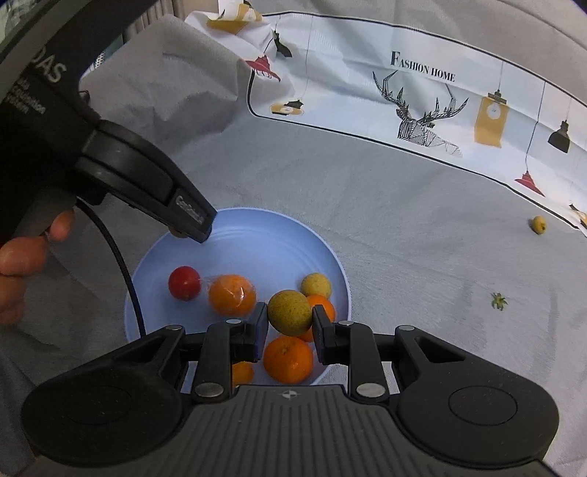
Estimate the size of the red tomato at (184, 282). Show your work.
Real size: about 3.2 cm
Edge pixels: (184, 265), (184, 301)
Size in the image = 301 - 265 = 36 px
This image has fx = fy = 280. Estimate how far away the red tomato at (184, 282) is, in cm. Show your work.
Depth = focal length * real size / size in the image = 280 * 3.2 / 36 = 24.9 cm
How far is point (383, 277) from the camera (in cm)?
26.1
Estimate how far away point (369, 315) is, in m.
0.236
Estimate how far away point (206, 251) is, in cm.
26.7
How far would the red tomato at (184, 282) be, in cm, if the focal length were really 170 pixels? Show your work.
Depth = focal length * real size / size in the image = 170 * 3.2 / 36 = 15.1 cm
